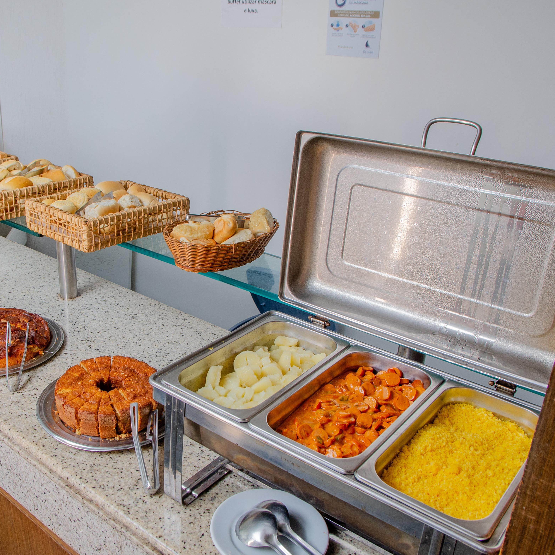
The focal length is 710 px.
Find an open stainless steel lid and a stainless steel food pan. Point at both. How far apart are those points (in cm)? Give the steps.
Open stainless steel lid: at (437, 251), depth: about 109.3 cm
Stainless steel food pan: at (227, 351), depth: about 120.1 cm
Difference across the image: about 35.9 cm
Depth difference = 120.1 - 109.3 = 10.8 cm
Distance = sqrt(difference across the image^2 + depth difference^2) = sqrt(35.9^2 + 10.8^2) = 37.5 cm
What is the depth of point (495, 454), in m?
1.002
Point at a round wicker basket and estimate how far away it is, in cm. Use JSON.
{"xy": [216, 252], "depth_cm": 135.4}
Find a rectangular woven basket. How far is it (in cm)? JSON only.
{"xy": [109, 223], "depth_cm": 143.4}
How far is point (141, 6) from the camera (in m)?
2.594
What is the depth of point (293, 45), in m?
2.213
